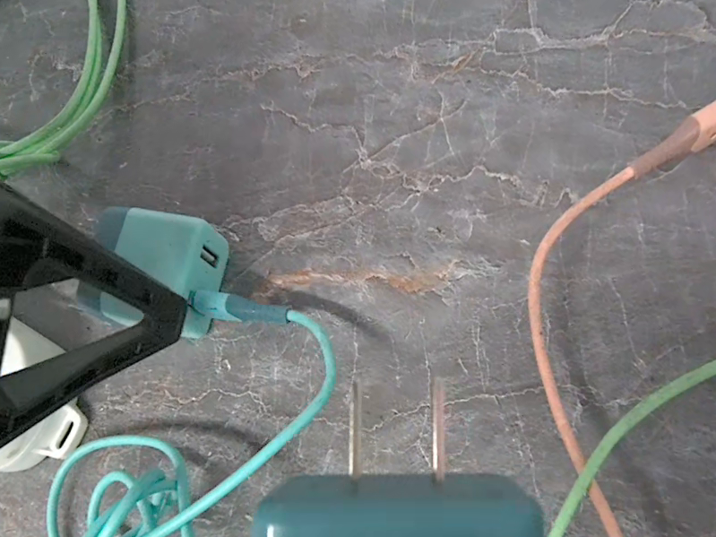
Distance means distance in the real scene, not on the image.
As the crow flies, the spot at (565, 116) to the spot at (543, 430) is 4 inches.
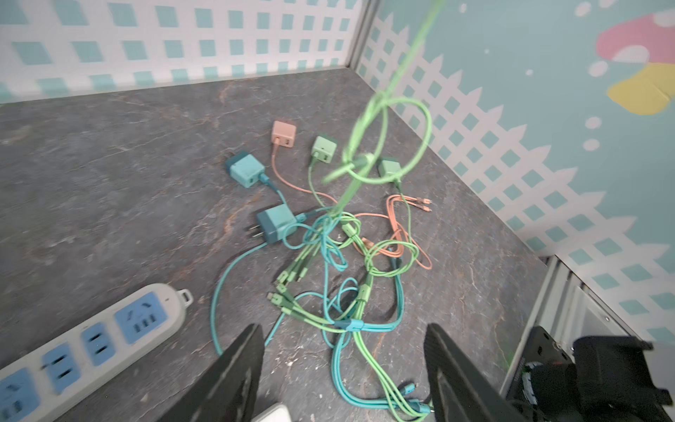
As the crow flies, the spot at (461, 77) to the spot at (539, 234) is 15 inches.
